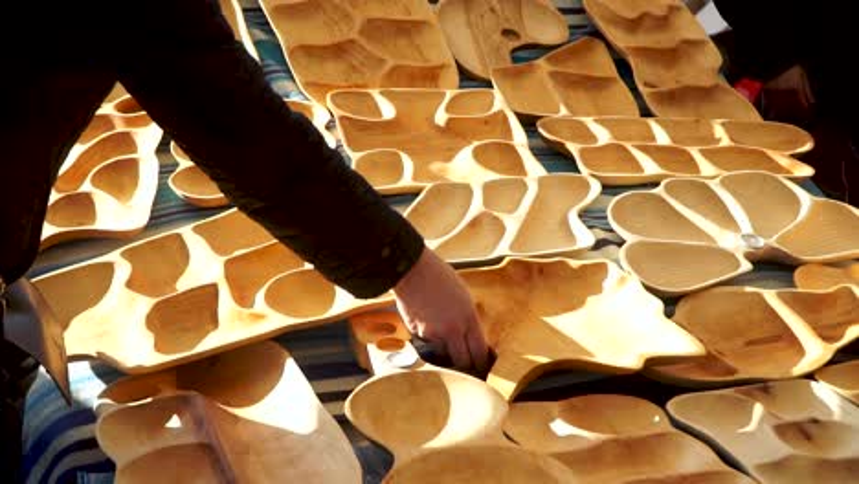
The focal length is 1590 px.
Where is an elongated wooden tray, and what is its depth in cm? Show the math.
Location: (191, 294)
Edges: (55, 308), (390, 294)
Size in the image = √((390 − 55)² + (308 − 294)²) = 335 px
Actual size ≈ 40.0 cm
Distance = focal length × actual size / size in the image = 1590 × 40.0 / 335 = 189.9 cm
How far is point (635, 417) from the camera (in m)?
1.80
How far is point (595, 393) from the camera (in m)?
1.86
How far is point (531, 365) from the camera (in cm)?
182.7
